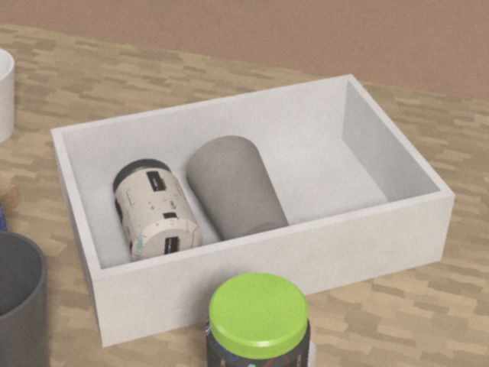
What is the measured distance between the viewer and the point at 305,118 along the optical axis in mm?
808

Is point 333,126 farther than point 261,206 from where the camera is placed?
Yes

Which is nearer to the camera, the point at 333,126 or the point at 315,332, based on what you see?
the point at 315,332

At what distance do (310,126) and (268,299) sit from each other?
36.5 centimetres

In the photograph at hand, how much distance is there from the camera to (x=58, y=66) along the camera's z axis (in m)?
0.959

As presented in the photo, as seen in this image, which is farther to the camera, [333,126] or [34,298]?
[333,126]

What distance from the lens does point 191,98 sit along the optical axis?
35.65 inches

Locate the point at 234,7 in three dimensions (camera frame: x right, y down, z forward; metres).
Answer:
(-0.036, -0.671, 3.052)

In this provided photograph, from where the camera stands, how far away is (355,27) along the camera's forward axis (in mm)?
2930

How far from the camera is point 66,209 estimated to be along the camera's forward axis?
749 mm

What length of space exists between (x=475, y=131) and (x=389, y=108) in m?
0.097

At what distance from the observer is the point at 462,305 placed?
0.664 m

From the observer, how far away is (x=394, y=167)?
73.6cm

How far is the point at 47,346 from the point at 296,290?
205mm

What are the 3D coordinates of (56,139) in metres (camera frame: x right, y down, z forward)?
(-0.168, -0.039, 0.715)

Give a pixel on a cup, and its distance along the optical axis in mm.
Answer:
(234,187), 675 mm

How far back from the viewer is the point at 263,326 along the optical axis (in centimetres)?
46.3

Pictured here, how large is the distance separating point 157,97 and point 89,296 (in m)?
0.309
